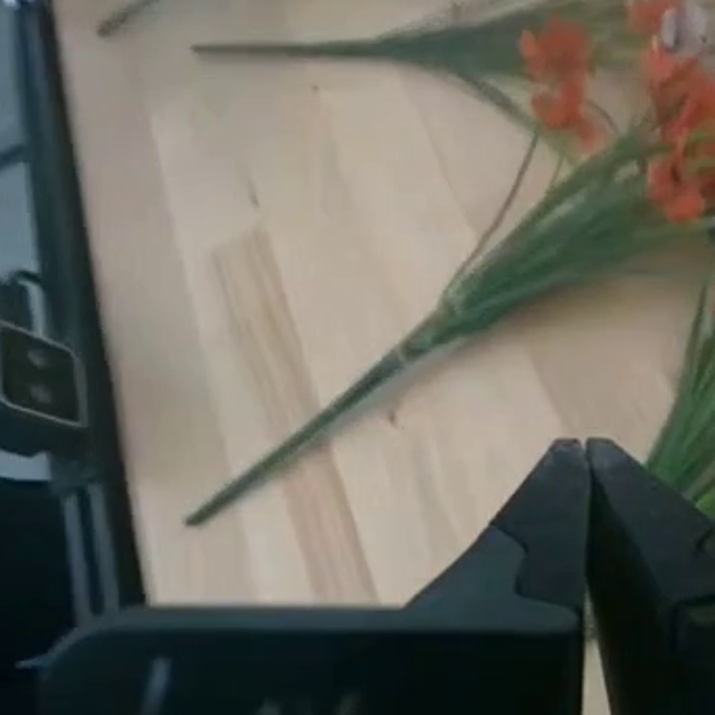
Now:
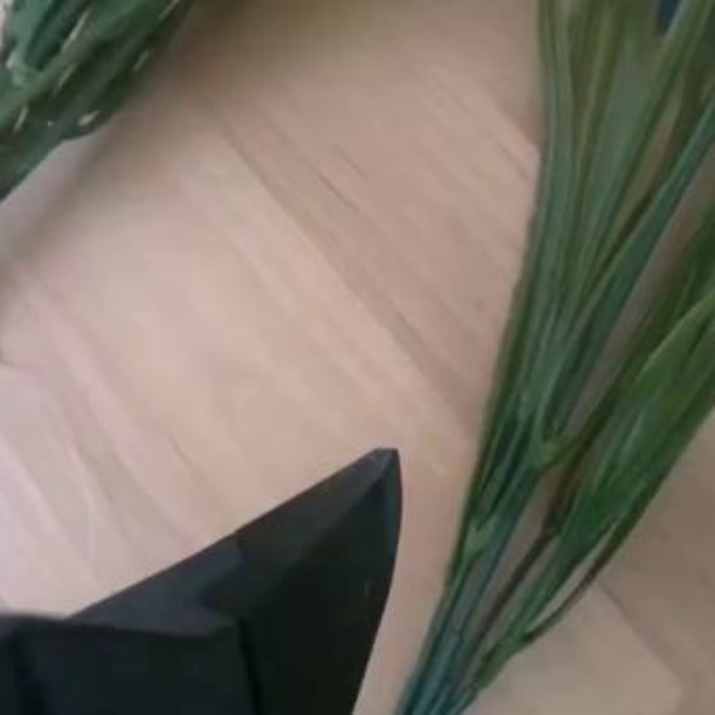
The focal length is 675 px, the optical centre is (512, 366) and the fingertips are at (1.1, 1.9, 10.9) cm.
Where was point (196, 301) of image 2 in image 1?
[491, 423]
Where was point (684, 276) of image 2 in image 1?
out of view
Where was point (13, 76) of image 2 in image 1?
[449, 314]
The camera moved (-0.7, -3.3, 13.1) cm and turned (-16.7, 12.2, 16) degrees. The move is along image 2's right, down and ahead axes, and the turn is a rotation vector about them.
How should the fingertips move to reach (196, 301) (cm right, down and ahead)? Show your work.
In image 1: (491, 423)
Lens distortion: small
Corrected for the turn = (491, 423) rotated by (16.7, -12.2, -16) degrees = (332, 249)
Disparity in x = 332 - 196 = 136 px
Pixels from centre = 332 - 512 = -180 px
Depth = (focal length × move right - pixels from centre × move ahead) / disparity = (675 × (-0.7) - (-180) × 13.1) / 136 = (-472.5 - (-2358)) / 136 = 1885.5 / 136 = 13.9 cm
Right of the camera = (x - centre x) × depth / focal length = (196 - 512) × 13.9 / 675 = -6.5 cm
Down from the camera = (y - centre y) × depth / focal length = (301 - 366) × 13.9 / 675 = -1.3 cm
Offset = (right, down, depth) - fingertips = (-6.5, -1.3, 13.9) - (1.1, 1.9, 10.9) = (-7.6, -3.2, 3.0) cm
Between the fingers? no
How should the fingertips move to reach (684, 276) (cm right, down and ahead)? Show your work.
In image 1: out of view, so can't triangulate
Depth ≈ 12.1 cm
Right of the camera = (x - centre x) × depth / focal length = (684 - 512) × 12.1 / 675 = 3.1 cm
Down from the camera = (y - centre y) × depth / focal length = (276 - 366) × 12.1 / 675 = -1.6 cm
Offset = (right, down, depth) - fingertips = (3.1, -1.6, 12.1) - (1.1, 1.9, 10.9) = (2.0, -3.5, 1.2) cm
Between the fingers? no
